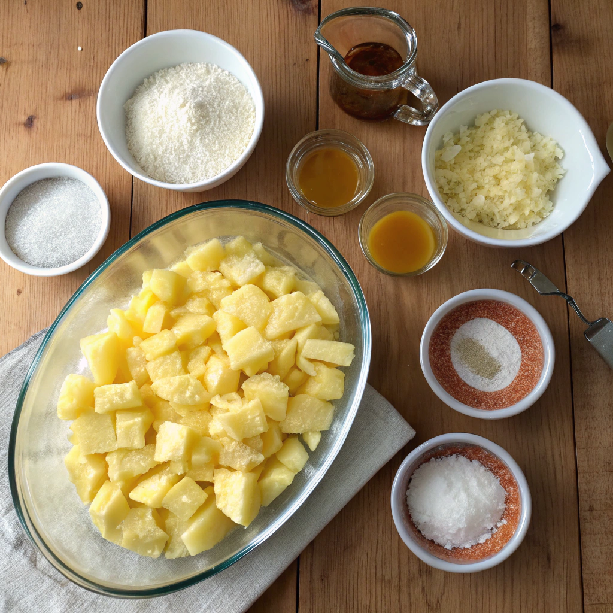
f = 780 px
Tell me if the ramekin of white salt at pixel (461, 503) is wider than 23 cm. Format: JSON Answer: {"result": false}
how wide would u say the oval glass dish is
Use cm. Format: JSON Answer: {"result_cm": 19.5}
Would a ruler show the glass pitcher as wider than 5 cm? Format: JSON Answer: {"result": true}
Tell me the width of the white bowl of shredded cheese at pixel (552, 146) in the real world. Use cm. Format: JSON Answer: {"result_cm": 12.1}
